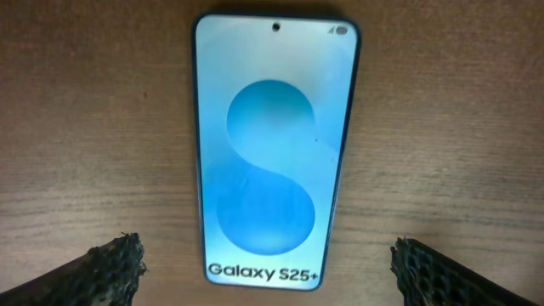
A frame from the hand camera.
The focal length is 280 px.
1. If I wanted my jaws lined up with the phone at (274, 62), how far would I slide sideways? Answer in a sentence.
The lateral shift required before the jaws line up with the phone is 0.2 cm to the right.
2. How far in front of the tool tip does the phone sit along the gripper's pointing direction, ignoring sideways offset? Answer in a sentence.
Measured along the approach axis, the fingertips are short of the phone by 6.0 cm.
